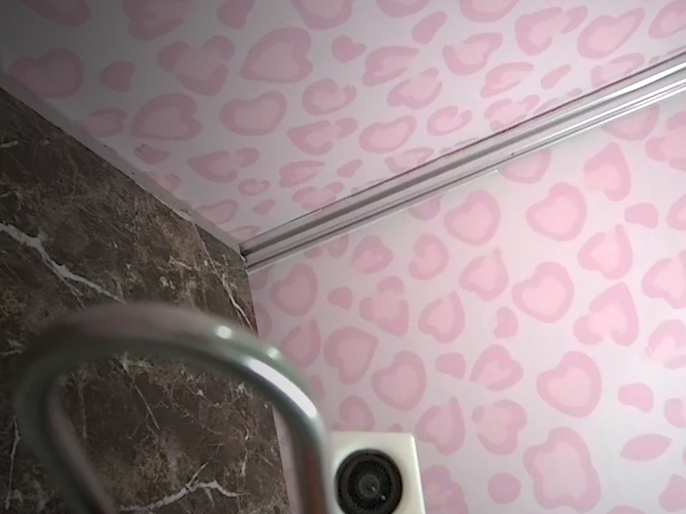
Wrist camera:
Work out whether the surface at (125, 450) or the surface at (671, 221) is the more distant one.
the surface at (671, 221)
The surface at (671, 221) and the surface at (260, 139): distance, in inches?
about 19.5 in
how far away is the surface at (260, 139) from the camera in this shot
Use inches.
about 28.5 in
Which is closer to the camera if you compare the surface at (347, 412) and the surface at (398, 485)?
the surface at (398, 485)
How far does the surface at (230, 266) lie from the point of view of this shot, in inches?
about 32.1 in
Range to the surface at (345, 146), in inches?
about 30.7 in
